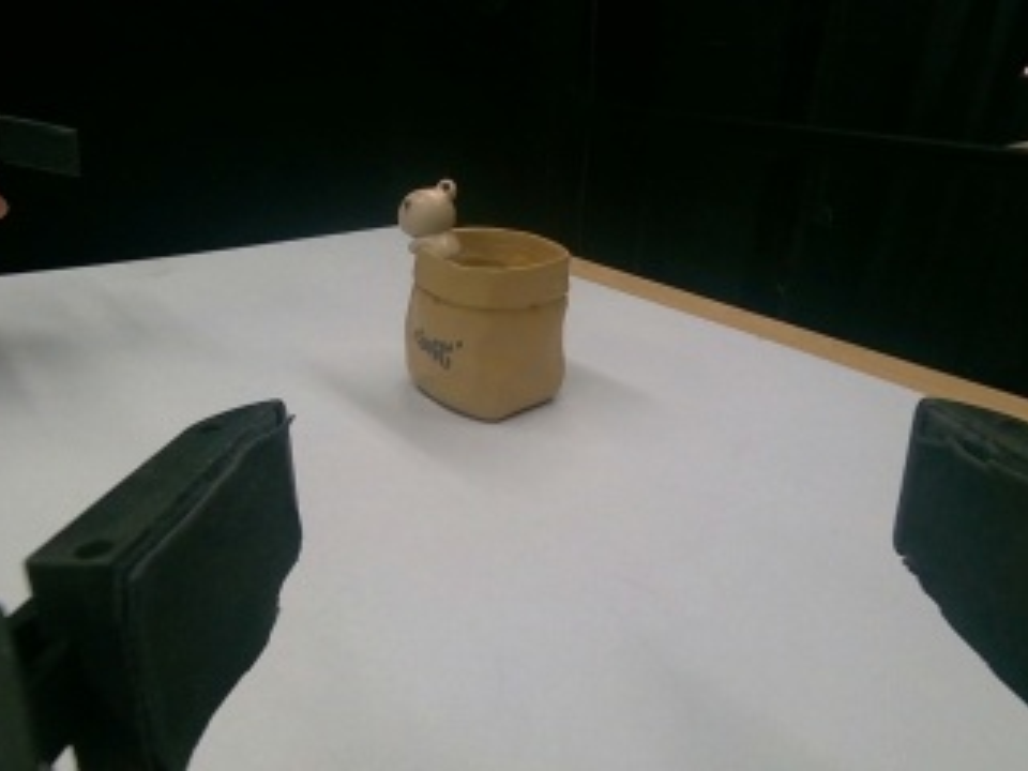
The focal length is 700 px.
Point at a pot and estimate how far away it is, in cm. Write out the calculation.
Pixel: (489, 322)
Opposite edges: (406, 324), (563, 324)
Size in the image = 563 - 406 = 157 px
Physical size ~ 7.8 cm
Depth = focal length * physical size / size in the image = 700 * 7.8 / 157 = 34.8 cm
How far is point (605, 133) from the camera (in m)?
1.61
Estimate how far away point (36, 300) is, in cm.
45.9
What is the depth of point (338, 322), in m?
0.45
